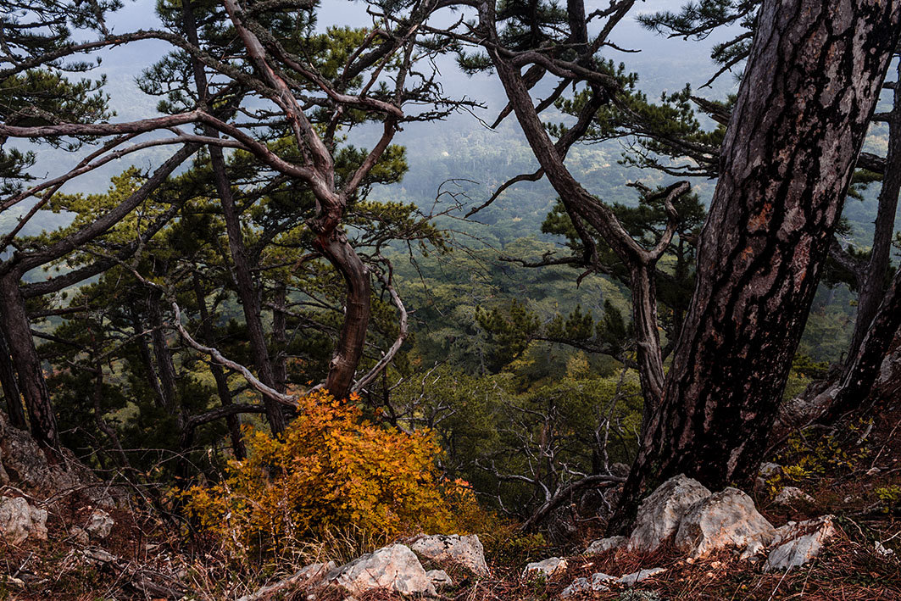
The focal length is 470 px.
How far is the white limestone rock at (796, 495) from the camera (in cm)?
245.9
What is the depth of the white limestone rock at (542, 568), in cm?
219.7
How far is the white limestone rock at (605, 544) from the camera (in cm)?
240.6
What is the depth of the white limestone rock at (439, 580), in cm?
215.8
